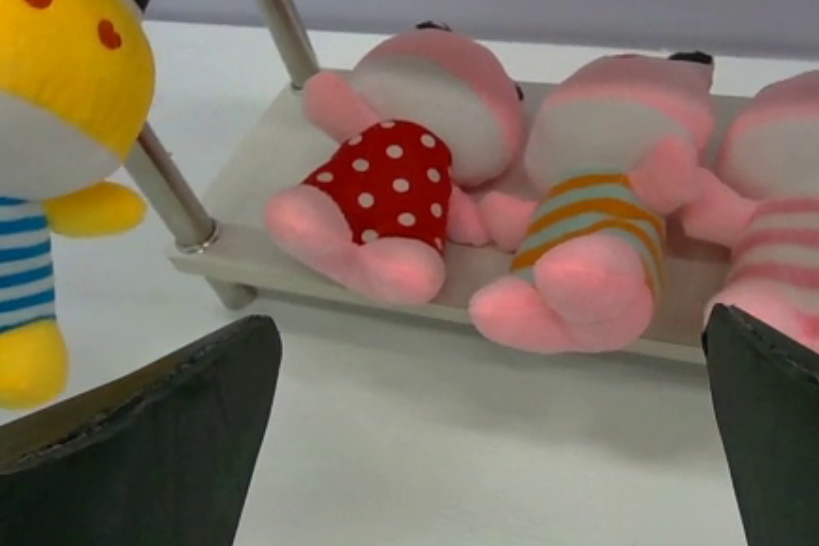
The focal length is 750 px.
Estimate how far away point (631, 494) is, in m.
0.394
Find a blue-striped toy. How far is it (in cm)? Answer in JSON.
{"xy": [29, 44], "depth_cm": 24.7}
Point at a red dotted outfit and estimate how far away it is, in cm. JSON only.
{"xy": [388, 181], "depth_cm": 39.3}
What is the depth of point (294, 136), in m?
0.534
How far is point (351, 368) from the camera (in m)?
0.475
